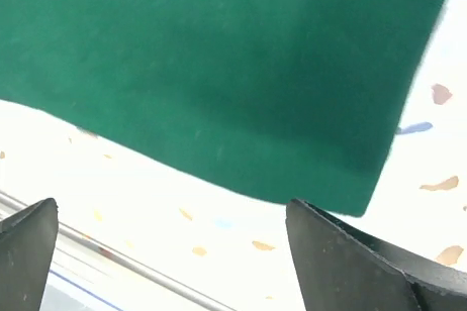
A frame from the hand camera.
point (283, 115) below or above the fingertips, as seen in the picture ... above
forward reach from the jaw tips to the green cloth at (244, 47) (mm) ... 58
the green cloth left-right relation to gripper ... right
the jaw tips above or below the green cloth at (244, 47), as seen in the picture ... below
